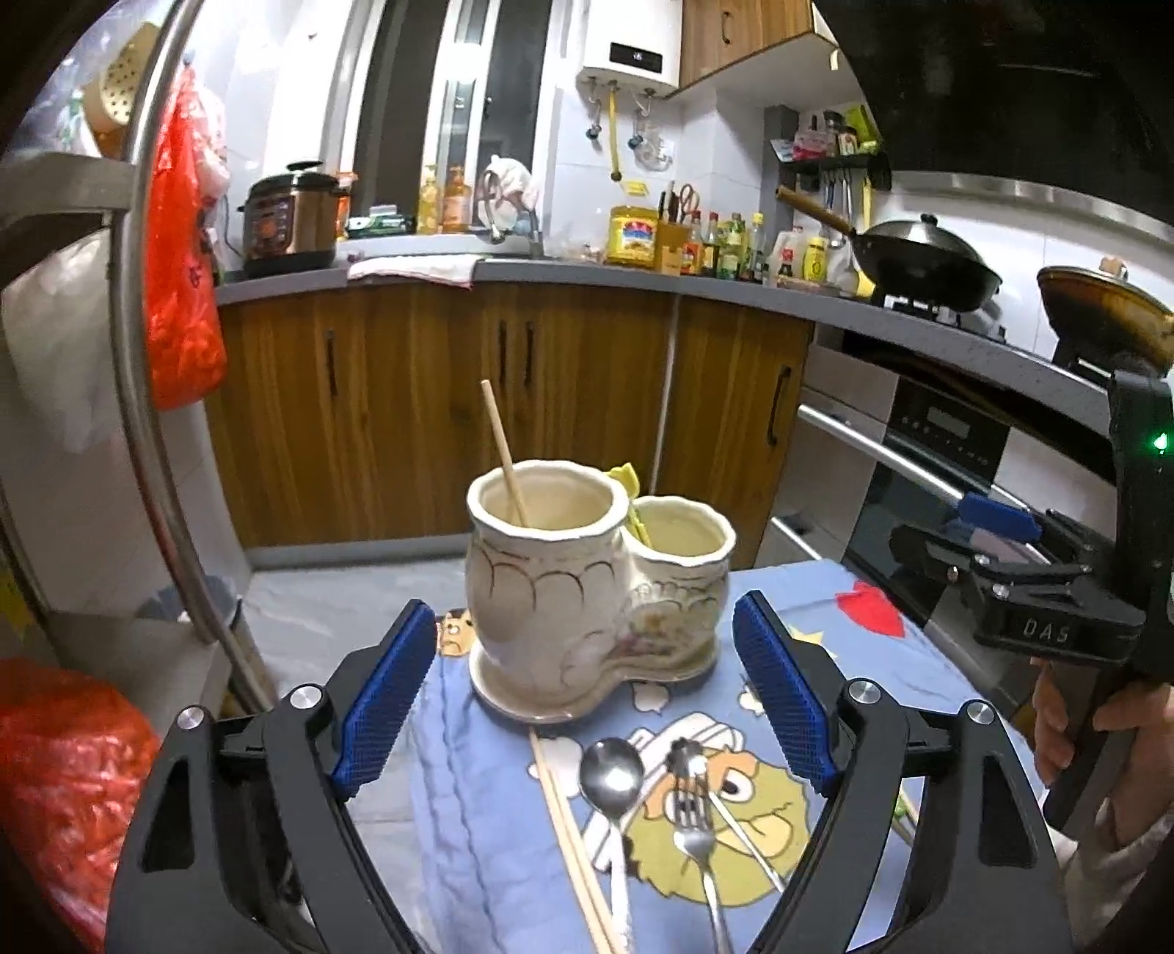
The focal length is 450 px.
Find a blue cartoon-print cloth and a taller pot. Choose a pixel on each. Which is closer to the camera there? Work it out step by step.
Blue cartoon-print cloth: pixel (807, 616), depth ~ 37.5 cm
Taller pot: pixel (547, 587), depth ~ 21.4 cm
Comparison: 21.4 < 37.5
Closer to the camera: taller pot
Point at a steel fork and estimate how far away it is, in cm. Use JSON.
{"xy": [693, 814], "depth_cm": 21.1}
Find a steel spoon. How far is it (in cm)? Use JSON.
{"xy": [610, 770], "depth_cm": 23.0}
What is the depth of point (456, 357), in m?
0.979
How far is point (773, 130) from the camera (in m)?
1.123
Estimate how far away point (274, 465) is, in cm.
93.0
